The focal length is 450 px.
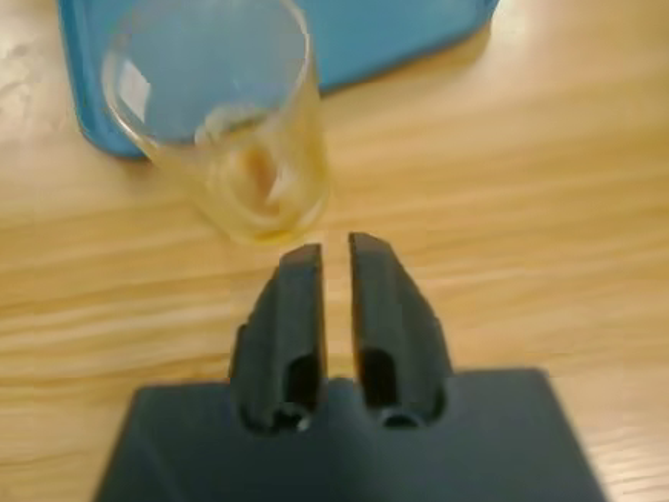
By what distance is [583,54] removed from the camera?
0.789 ft

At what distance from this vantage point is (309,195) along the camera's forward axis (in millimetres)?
216

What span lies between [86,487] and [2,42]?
0.910ft

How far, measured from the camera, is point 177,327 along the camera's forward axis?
21.6 cm

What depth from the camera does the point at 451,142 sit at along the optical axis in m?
0.233

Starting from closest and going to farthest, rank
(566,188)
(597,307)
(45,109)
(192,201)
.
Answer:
(597,307) → (566,188) → (192,201) → (45,109)

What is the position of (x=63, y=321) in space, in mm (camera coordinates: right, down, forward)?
(-134, 35, 224)

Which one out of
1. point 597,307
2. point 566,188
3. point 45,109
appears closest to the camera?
point 597,307

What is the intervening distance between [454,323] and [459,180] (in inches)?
2.80

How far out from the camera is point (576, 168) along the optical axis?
0.219 meters

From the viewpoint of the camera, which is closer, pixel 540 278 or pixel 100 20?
pixel 540 278

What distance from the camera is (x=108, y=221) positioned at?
0.791 ft

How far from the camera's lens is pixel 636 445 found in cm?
17.5

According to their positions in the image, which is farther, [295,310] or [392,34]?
[392,34]

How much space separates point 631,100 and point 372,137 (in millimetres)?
128

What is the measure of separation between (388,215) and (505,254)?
0.057 metres

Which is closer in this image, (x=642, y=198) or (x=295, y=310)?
(x=295, y=310)

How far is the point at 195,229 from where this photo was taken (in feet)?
0.766

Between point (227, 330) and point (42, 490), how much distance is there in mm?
107

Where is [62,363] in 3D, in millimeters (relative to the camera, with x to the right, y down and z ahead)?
(-131, 54, 216)

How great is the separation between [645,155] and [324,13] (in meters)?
0.184

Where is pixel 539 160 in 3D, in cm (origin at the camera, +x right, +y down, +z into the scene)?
(9.9, -4.4, 22.3)

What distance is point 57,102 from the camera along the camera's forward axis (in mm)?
274
